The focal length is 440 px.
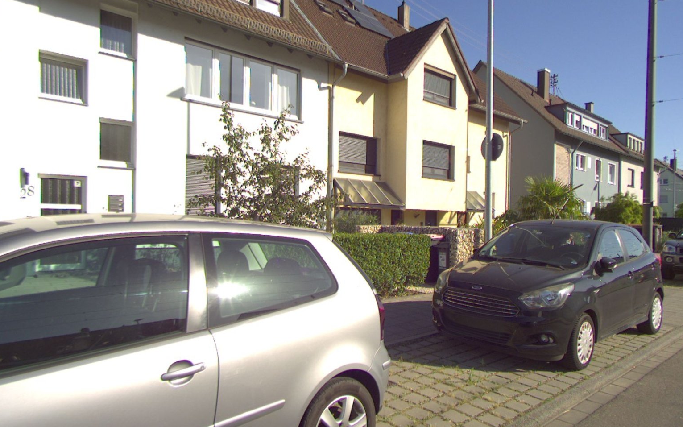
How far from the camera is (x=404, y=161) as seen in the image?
624 inches

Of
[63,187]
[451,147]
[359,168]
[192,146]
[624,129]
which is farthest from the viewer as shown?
[624,129]

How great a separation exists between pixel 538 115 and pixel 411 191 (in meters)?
15.4

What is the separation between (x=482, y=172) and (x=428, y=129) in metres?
5.55

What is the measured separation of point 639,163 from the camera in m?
36.6

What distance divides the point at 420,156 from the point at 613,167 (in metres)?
25.1

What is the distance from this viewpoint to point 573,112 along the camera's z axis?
29.1 m

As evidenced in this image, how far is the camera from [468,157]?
2035 cm

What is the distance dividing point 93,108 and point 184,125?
2102 mm

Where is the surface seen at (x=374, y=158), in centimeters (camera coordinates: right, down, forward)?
(123, -194, 1632)

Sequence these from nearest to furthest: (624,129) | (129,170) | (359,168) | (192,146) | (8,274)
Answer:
(8,274), (129,170), (192,146), (359,168), (624,129)

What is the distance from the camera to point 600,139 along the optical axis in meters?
29.7

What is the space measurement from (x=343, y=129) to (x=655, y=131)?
11.7m

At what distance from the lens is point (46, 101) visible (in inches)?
376

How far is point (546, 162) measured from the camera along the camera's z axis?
26789 mm

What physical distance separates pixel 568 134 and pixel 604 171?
6.58 meters

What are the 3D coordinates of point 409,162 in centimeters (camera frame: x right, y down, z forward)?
(243, -174, 1581)

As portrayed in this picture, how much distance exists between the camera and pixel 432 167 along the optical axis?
17.0 m

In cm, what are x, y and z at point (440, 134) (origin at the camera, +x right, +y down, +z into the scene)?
(380, -289, 1703)

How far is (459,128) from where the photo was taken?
58.5 feet

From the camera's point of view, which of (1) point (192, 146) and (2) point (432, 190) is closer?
(1) point (192, 146)

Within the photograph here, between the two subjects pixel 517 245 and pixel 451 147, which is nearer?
pixel 517 245
